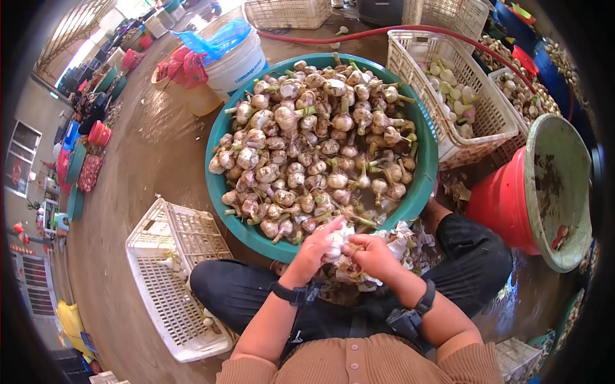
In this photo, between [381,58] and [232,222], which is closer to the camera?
[232,222]

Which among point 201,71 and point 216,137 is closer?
point 201,71

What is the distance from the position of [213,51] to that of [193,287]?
27.11 inches

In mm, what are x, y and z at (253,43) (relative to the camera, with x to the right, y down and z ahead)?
(-190, -567, 563)

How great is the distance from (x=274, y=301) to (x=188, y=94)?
3.356 ft

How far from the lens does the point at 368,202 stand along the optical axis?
0.54 meters

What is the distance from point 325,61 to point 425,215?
2.203ft

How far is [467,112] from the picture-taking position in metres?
0.56

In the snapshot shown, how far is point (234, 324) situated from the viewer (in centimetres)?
37.4

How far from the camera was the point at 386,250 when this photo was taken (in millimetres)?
308

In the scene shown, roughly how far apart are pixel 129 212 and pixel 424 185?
167.3cm

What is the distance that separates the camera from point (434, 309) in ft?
0.76

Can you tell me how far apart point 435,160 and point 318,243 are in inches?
16.94

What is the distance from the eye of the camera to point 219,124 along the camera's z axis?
0.64m

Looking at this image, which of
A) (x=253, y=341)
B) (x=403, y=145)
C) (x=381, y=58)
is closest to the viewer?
(x=253, y=341)

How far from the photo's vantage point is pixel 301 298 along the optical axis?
1.047 ft

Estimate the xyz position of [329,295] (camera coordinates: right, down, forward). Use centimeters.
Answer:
(7.8, 31.1, 54.6)

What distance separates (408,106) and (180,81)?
92.4 centimetres

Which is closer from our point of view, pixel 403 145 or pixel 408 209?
pixel 408 209

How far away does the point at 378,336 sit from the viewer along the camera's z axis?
0.854 feet

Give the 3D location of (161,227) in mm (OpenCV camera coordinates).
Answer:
(-578, 132, 632)

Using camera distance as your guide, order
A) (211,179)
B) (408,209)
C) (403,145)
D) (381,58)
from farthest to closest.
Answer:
(381,58), (211,179), (403,145), (408,209)

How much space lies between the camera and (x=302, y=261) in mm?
306
